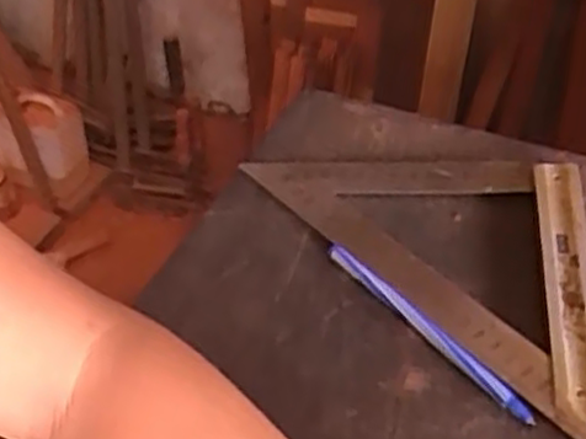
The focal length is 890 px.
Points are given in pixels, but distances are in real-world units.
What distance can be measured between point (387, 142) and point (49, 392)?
0.888 feet

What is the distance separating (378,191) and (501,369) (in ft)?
0.446

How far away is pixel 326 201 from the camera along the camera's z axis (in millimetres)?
497

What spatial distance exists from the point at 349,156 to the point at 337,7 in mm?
910

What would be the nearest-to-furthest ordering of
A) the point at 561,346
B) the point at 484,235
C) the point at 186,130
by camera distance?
the point at 561,346, the point at 484,235, the point at 186,130

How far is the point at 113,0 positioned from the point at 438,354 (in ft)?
4.049

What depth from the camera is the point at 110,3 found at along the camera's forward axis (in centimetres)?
152.1

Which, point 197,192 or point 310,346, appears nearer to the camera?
point 310,346

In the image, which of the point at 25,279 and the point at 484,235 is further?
the point at 484,235

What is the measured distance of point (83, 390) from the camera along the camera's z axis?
0.334 m

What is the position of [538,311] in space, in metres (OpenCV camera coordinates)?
(0.118, 0.044, 0.421)

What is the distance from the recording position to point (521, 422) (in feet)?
1.287

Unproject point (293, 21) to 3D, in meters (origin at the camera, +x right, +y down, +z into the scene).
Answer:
(0.001, -0.319, 1.456)

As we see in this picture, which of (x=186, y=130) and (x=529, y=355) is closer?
(x=529, y=355)

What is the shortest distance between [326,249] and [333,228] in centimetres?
1.5

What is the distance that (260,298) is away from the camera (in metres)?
0.467

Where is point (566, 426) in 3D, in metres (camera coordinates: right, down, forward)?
(0.120, 0.091, 0.383)

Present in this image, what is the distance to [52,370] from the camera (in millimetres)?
327

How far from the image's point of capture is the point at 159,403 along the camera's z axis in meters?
0.330

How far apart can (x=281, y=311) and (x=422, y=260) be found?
0.078 meters

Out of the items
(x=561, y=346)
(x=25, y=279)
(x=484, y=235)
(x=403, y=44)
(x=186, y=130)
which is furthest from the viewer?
(x=186, y=130)

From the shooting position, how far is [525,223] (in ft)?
1.551

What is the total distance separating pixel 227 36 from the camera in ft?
5.282
